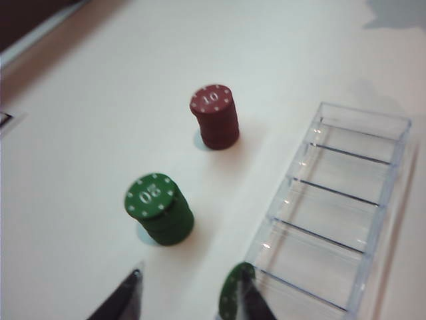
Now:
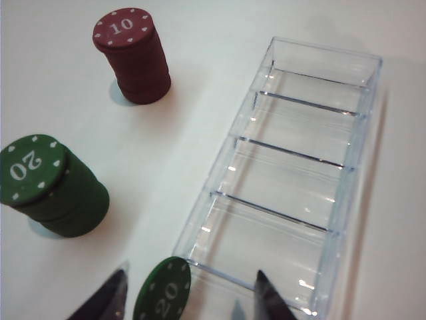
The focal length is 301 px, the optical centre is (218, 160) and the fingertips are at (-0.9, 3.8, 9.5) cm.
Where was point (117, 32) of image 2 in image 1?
[207, 102]
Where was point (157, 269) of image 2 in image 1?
[236, 268]
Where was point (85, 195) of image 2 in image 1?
[182, 215]
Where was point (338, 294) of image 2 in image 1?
[369, 302]
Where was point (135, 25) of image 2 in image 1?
[219, 98]
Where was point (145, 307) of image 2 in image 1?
[227, 293]
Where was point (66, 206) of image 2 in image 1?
[171, 222]
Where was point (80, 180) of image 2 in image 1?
[180, 205]
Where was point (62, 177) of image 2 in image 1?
[173, 203]
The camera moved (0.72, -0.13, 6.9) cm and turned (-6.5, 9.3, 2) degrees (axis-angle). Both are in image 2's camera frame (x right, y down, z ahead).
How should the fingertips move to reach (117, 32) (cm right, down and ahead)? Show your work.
Same point in image 1: (207, 102)
Lens distortion: small
Without the rotation = (207, 102) rotated by (6.5, -9.3, -2) degrees = (153, 65)
Parallax in x = 153 - 117 = 36 px
Pixels from centre = 153 - 218 = -65 px
Depth = (focal length * move right - pixels from centre * move ahead) / parallax = (301 * 0.72 - (-65) * 6.9) / 36 = (216.72 - (-448.5)) / 36 = 665.22 / 36 = 18.5 cm
Right of the camera = (x - centre x) * depth / focal length = (117 - 218) * 18.5 / 301 = -6.2 cm
Down from the camera = (y - centre y) * depth / focal length = (32 - 160) * 18.5 / 301 = -7.9 cm
From the fingertips = (right, down, depth) - fingertips = (-6.2, -7.9, 18.5) - (-0.9, 3.8, 9.5) = (-5.3, -11.7, 9.0) cm
Would the fingertips close on that exact spot? no
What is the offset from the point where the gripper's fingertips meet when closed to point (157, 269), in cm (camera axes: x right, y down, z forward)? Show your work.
Same point in image 1: (236, 268)
Lens distortion: small
Without the rotation = (236, 268) rotated by (6.5, -9.3, -2) degrees = (190, 231)
Parallax in y = 231 - 269 = -38 px
Pixels from centre = 231 - 160 = 71 px
Depth = (focal length * move down - pixels from centre * move ahead) / parallax = (301 * (-0.13) - 71 * 6.9) / (-38) = (-39.13 - 489.9) / (-38) = -529.03 / (-38) = 13.9 cm
Right of the camera = (x - centre x) * depth / focal length = (157 - 218) * 13.9 / 301 = -2.8 cm
Down from the camera = (y - centre y) * depth / focal length = (269 - 160) * 13.9 / 301 = 5.0 cm
From the fingertips = (right, down, depth) - fingertips = (-2.8, 5.0, 13.9) - (-0.9, 3.8, 9.5) = (-1.9, 1.2, 4.4) cm
Would the fingertips close on that exact spot? no
